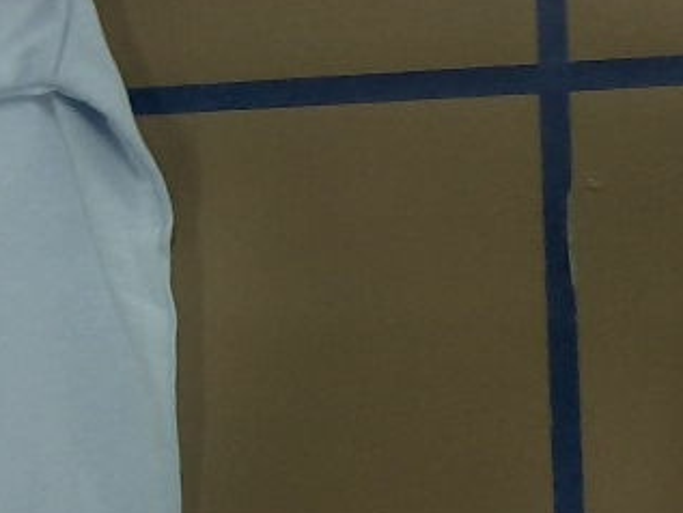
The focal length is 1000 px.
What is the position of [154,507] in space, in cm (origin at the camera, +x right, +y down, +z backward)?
(-6.5, 8.7, -35.2)

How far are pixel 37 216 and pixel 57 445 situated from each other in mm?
81

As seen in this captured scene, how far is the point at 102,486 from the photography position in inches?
13.96

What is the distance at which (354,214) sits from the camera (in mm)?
346

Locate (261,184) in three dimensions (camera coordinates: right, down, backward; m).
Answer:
(-0.028, -0.026, -0.351)

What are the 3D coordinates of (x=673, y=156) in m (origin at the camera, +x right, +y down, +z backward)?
(0.111, -0.034, -0.331)

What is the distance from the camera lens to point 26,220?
35.9cm

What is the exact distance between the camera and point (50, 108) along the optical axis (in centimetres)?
35.5

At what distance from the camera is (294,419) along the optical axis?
34.7 cm

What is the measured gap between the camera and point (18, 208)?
0.359 meters

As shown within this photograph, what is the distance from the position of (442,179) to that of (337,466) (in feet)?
0.342

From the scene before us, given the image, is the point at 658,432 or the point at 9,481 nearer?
the point at 658,432

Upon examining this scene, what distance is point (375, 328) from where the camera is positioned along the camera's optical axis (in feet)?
1.127

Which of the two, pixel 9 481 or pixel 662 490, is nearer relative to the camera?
pixel 662 490

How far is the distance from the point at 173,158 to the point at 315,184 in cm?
5.2

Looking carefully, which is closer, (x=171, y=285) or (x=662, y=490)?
(x=662, y=490)

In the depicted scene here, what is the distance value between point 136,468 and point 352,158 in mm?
131

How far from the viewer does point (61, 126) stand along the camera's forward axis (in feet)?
1.162

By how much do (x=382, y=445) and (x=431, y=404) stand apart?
2.2 centimetres

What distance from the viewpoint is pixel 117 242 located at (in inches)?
13.91

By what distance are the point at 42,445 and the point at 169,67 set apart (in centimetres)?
14.1
